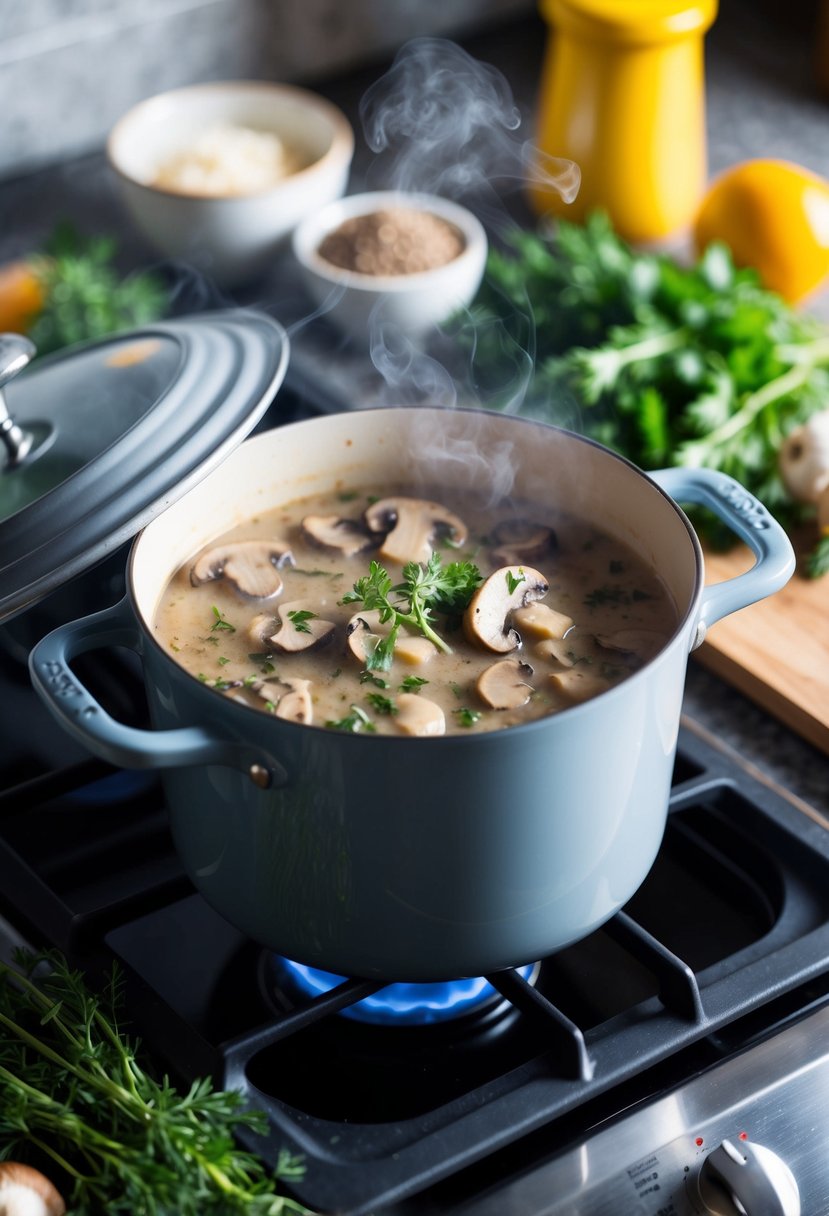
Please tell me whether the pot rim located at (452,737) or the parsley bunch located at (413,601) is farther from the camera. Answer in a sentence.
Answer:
From the camera's viewpoint, the farther of the pot rim located at (452,737) and the parsley bunch located at (413,601) is the parsley bunch.
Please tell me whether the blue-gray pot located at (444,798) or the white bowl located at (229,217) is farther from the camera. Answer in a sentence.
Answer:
From the camera's viewpoint, the farther of the blue-gray pot located at (444,798) and the white bowl located at (229,217) is the white bowl.
